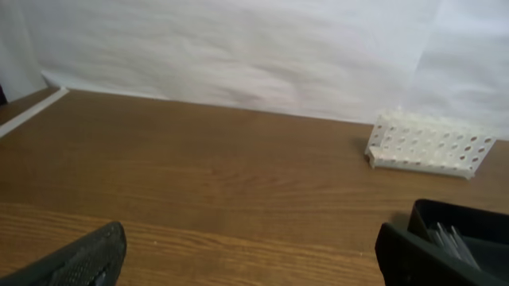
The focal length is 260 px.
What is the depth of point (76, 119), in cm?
52.7
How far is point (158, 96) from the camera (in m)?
0.650
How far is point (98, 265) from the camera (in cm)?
8.4
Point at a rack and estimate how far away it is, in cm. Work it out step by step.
Pixel: (425, 143)
Endpoints: (427, 172), (434, 116)
Size in pixels = √((434 − 427)² + (172 − 116)²) = 56 px
Real size ≈ 10.1 cm
Distance from the camera = focal length × real size / size in pixels = 260 × 10.1 / 56 = 46.9 cm
